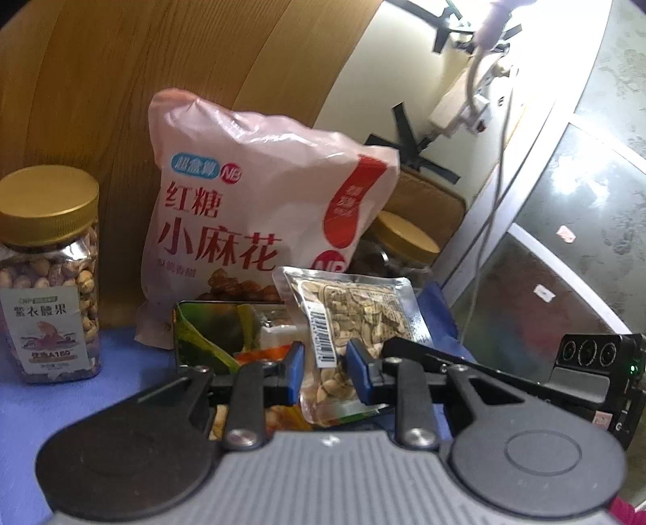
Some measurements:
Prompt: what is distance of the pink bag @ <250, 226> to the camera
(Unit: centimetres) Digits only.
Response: 22.0

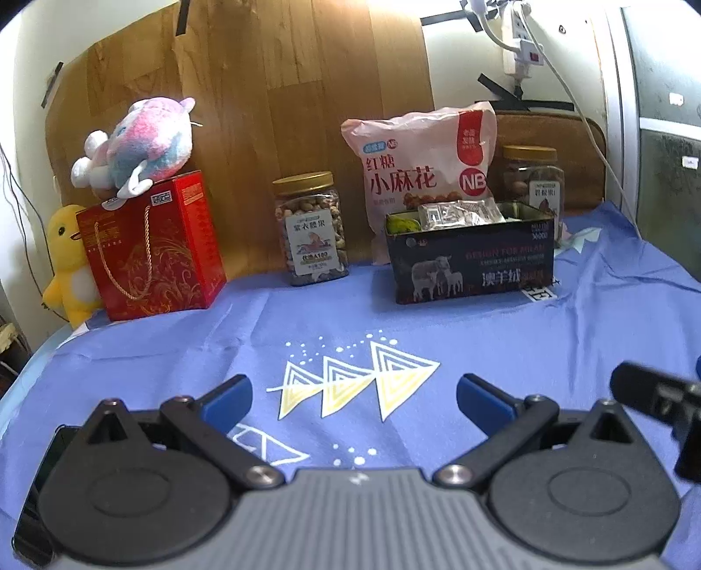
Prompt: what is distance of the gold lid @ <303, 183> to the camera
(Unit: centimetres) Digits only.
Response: 42.6

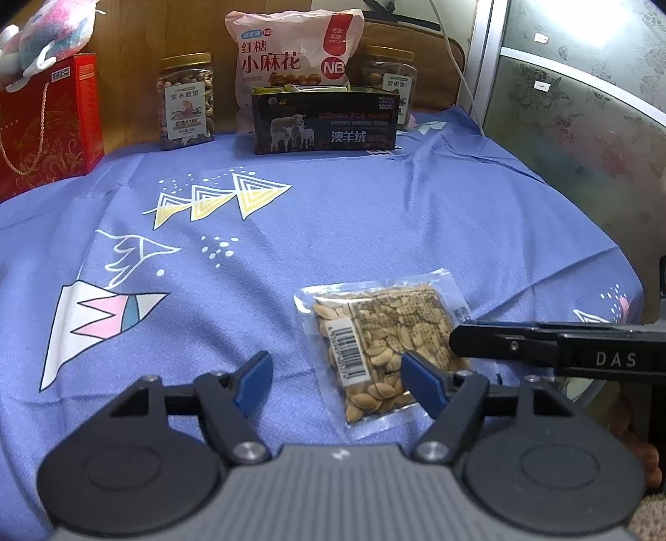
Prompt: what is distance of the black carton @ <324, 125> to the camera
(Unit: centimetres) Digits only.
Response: 37.7

